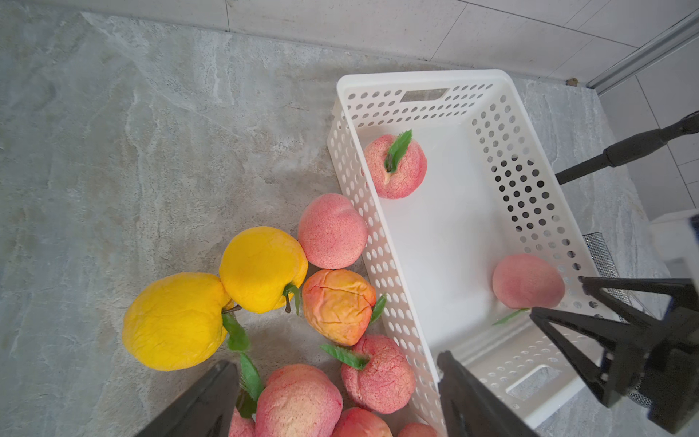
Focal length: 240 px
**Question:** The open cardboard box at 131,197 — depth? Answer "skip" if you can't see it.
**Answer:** skip

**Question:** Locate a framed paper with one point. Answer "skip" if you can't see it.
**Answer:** skip

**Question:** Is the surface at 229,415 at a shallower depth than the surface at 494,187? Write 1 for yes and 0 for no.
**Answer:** 1

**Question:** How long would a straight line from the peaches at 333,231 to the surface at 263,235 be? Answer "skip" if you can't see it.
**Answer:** approx. 5.8 cm

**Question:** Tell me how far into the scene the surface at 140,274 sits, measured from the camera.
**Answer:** approx. 22.0 cm

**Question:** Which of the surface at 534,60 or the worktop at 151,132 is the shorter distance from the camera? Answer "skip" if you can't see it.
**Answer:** the worktop at 151,132

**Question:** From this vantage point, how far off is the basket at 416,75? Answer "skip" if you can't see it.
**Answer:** approx. 26.0 cm

